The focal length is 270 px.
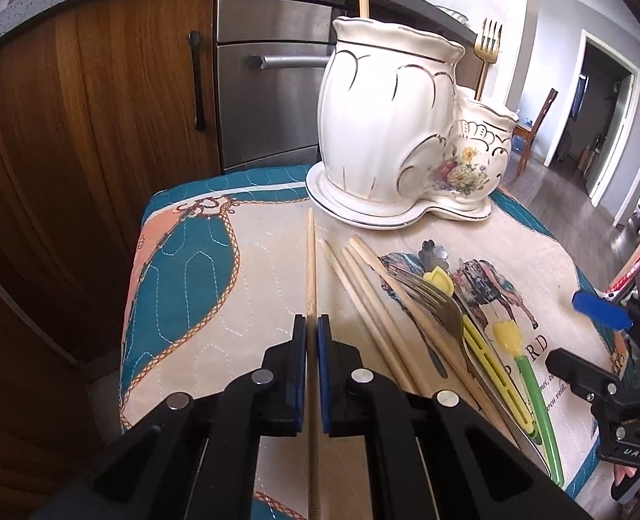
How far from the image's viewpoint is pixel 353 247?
19.6 centimetres

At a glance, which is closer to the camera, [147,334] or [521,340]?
[147,334]

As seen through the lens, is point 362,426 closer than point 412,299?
Yes

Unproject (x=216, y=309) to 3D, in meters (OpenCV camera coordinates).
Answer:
(-0.060, 0.029, 0.147)

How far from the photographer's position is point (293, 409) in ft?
0.220

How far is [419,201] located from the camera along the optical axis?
20.9cm

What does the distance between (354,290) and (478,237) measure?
0.144 metres

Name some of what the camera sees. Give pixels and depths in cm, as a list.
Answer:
- fork (436, 300): 16.4 cm

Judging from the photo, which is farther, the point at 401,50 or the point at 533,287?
the point at 533,287

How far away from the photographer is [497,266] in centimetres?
20.1

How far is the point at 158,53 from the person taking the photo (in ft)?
0.724

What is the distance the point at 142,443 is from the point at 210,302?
0.108m

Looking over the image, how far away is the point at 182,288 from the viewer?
5.92 inches

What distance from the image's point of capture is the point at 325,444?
10.5 centimetres

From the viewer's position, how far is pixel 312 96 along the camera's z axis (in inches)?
16.71

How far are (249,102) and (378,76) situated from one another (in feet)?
1.038

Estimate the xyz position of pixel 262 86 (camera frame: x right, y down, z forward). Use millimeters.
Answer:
(-88, -270, 354)

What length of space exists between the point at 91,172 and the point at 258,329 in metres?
0.340
